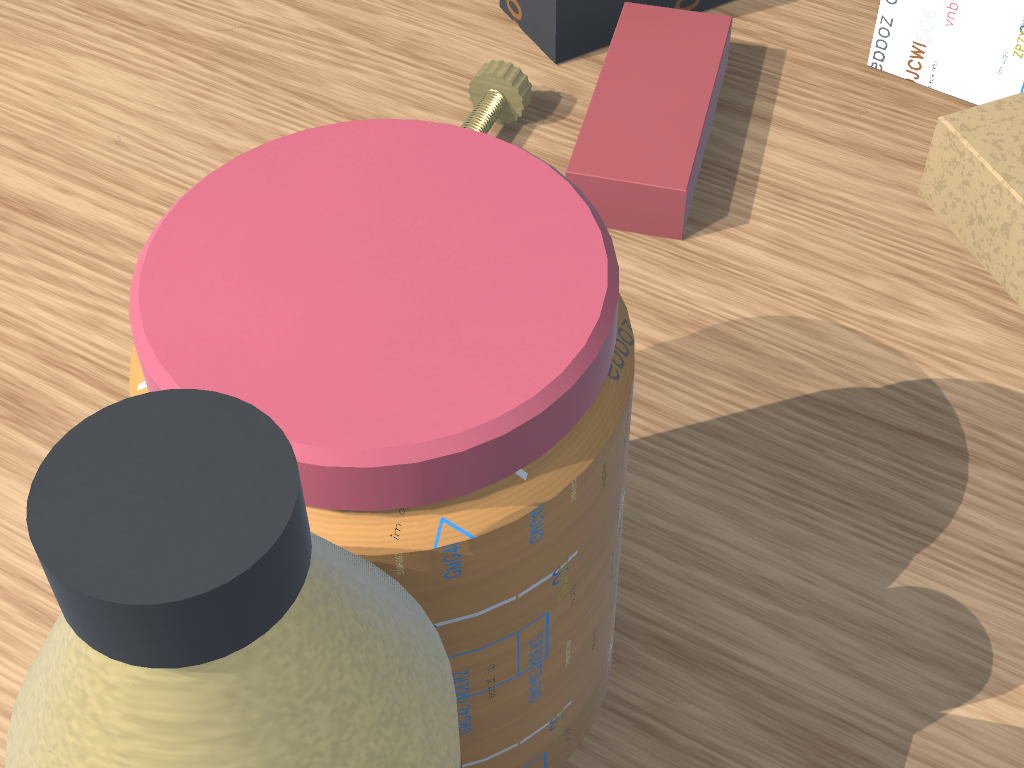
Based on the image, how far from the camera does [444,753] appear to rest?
0.650 feet

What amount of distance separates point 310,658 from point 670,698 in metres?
0.17

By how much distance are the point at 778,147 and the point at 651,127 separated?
4.8 centimetres

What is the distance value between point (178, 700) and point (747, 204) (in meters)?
0.31

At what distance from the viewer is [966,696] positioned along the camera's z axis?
336 millimetres

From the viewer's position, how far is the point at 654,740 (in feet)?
1.08

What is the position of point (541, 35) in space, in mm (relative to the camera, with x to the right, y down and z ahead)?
(10, -115, 491)

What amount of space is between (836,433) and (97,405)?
0.20 m

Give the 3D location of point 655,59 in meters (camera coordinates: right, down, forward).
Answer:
(0.045, -0.101, 0.461)

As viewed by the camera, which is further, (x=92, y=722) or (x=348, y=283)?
(x=348, y=283)

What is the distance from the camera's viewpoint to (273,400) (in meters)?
0.23

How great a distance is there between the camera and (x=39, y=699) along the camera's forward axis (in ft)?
0.61

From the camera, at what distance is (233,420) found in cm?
17.1

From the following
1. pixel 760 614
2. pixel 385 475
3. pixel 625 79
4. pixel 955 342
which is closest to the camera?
pixel 385 475

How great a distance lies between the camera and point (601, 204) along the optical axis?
1.418 ft

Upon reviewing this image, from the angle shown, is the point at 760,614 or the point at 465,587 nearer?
the point at 465,587

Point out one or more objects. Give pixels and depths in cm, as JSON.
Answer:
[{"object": "bolt", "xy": [497, 95], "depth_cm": 46.0}, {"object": "block", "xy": [651, 118], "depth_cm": 44.2}]

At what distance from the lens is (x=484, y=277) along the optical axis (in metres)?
0.25
